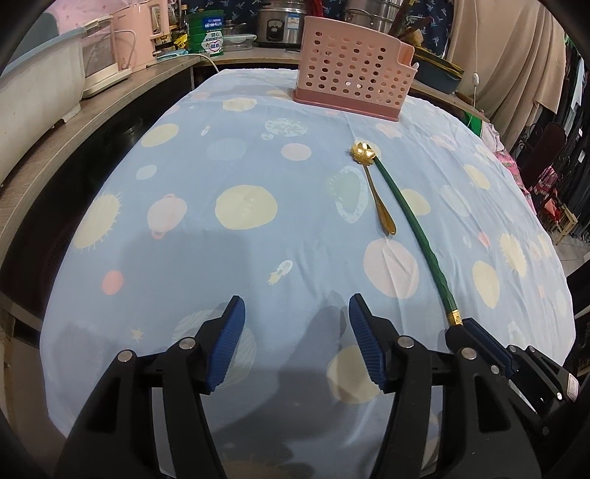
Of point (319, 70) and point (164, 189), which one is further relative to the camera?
point (319, 70)

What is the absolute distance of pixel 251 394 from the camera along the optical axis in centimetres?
9.6

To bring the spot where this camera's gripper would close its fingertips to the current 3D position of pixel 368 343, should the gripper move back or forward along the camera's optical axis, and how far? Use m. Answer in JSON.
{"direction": "back", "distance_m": 0.044}

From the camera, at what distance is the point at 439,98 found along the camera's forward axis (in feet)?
1.828

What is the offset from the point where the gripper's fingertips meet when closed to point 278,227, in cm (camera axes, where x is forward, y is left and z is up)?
(3.0, 1.2, 4.3)

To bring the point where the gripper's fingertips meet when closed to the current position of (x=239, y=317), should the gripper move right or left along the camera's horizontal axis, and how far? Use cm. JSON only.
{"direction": "left", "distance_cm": 2.8}

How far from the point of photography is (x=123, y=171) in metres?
0.184

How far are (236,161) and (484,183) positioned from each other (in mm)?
349

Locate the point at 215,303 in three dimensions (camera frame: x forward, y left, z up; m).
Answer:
(0.124, 0.047, -0.038)

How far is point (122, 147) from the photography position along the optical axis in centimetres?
41.1

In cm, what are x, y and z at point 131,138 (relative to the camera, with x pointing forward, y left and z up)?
(42.0, 41.5, 25.4)

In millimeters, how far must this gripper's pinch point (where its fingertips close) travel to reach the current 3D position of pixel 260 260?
33

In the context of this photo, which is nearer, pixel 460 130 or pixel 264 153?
pixel 264 153

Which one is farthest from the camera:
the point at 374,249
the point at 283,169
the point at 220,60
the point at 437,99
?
the point at 437,99

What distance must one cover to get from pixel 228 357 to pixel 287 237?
91mm

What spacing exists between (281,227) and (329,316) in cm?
7.0

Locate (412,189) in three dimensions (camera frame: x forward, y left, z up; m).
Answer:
(0.208, -0.121, 0.051)

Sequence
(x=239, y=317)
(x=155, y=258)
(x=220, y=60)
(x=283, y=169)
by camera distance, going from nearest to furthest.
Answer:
(x=239, y=317) → (x=155, y=258) → (x=283, y=169) → (x=220, y=60)

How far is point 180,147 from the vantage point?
209 millimetres

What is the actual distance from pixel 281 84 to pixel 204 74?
16.67 inches

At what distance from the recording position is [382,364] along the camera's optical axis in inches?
2.69

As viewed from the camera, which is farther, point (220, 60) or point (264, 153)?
point (220, 60)

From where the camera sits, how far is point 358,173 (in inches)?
8.26

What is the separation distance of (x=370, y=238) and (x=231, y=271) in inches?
4.01

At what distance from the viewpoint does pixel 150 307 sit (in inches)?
4.52

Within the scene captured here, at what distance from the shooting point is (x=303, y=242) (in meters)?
0.155

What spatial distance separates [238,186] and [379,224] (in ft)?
0.392
